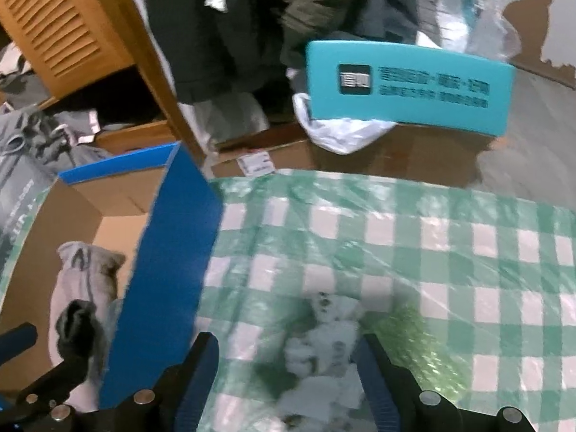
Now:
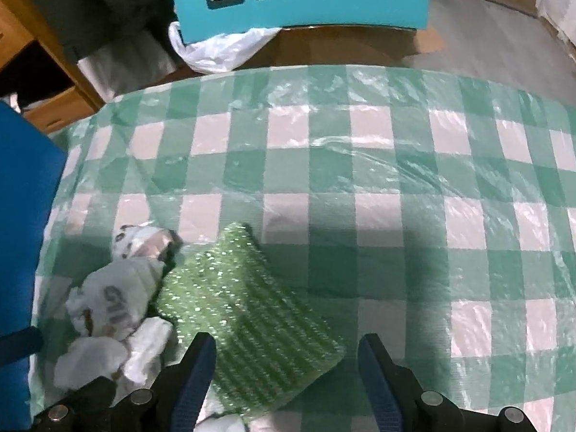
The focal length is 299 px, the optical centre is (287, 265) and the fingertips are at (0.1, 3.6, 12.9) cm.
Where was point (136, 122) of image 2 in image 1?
[311, 202]
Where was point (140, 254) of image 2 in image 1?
[350, 318]
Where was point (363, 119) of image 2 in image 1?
[479, 234]
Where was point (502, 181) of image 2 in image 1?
[555, 280]
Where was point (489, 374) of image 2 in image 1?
[540, 401]
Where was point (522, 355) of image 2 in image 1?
[558, 390]
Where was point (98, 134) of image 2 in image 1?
[272, 202]
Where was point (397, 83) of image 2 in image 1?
[501, 208]
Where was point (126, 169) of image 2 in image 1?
[308, 242]
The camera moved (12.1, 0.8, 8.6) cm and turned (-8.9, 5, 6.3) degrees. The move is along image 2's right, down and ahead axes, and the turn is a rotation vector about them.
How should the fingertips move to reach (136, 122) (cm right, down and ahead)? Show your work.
Match in image 1: (311, 202)
Lens distortion: too large to triangulate
Depth: about 21.5 cm
Right of the camera: about -13.2 cm
Down from the camera: about -12.5 cm
From the fingertips = (right, down, depth) - fingertips = (-13.2, -12.5, 21.5) - (0.1, 3.6, 12.9) = (-13.3, -16.1, 8.6) cm
Between the fingers? no
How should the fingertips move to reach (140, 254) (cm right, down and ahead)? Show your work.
Match in image 1: (350, 318)
Lens distortion: too large to triangulate
Depth: about 16.6 cm
Right of the camera: about -8.9 cm
Down from the camera: about -0.7 cm
From the fingertips = (right, down, depth) - fingertips = (-8.9, -0.7, 16.6) - (0.1, 3.6, 12.9) = (-9.0, -4.3, 3.7) cm
Between the fingers? no
